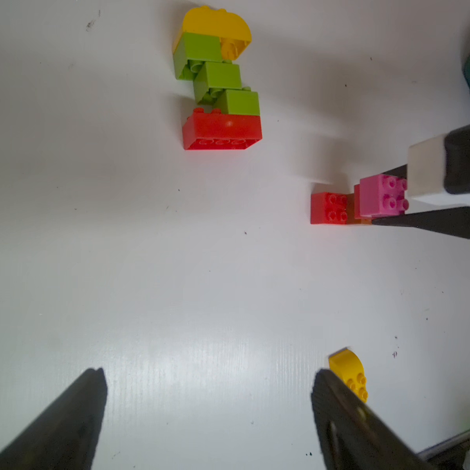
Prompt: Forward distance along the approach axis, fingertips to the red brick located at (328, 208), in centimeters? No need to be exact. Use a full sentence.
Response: Along where the gripper points, the separation between its tips and the red brick located at (328, 208) is 20 centimeters.

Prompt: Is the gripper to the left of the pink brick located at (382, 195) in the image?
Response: yes

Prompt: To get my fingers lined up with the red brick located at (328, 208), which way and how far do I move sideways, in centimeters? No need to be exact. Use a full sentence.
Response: The left/right displacement of the red brick located at (328, 208) relative to the tool tip is 13 centimeters to the right.

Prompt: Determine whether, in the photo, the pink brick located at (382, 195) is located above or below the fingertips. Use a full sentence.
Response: In the photo, the pink brick located at (382, 195) is above the fingertips.

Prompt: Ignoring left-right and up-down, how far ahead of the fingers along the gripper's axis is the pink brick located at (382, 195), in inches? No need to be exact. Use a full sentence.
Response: The approach-axis offset between the TCP and the pink brick located at (382, 195) is 7 inches.

